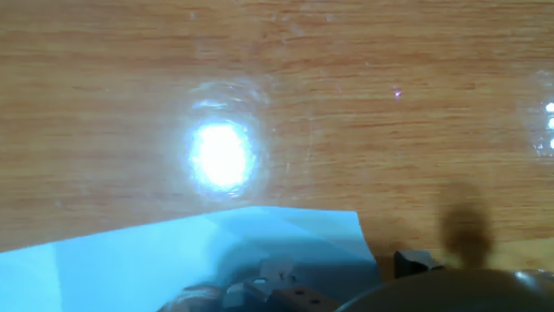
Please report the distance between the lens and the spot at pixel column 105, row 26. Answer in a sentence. The distance from the camera to the spot at pixel column 105, row 26 comes out to 24.7 centimetres.
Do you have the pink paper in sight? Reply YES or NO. NO
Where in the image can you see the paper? column 123, row 270
